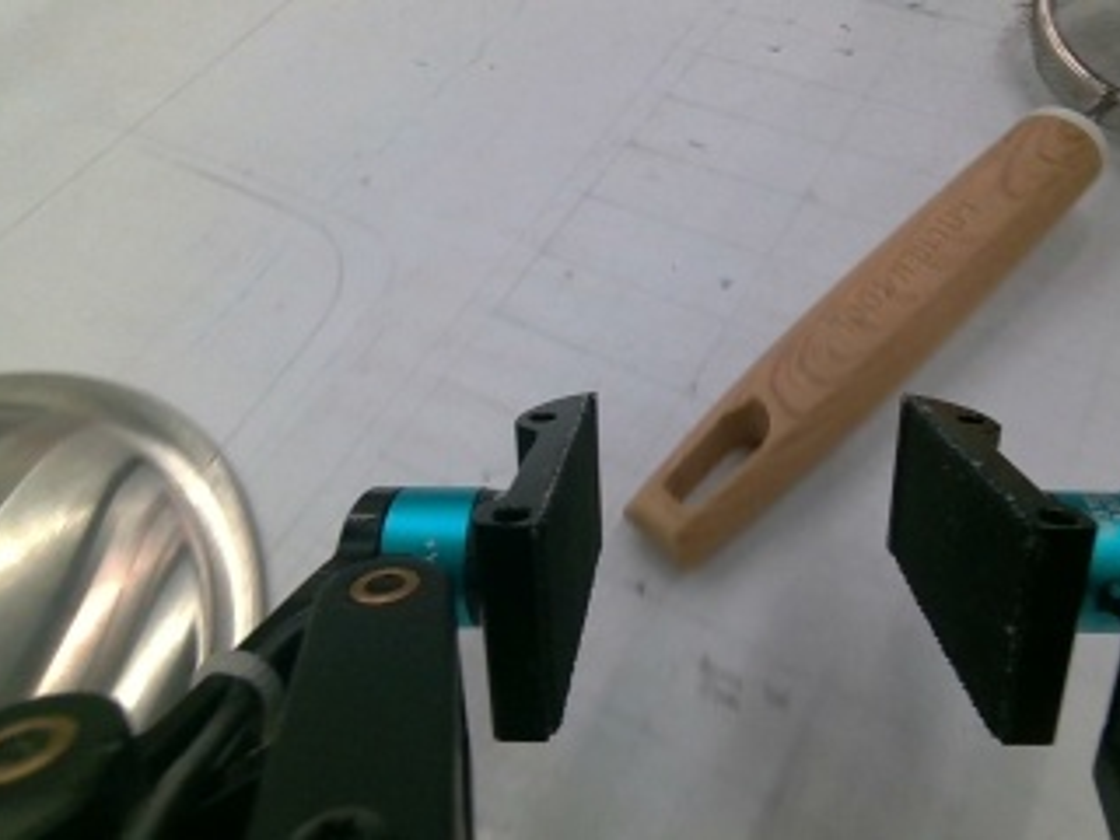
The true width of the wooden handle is 21 mm.
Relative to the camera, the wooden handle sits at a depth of 134 mm.
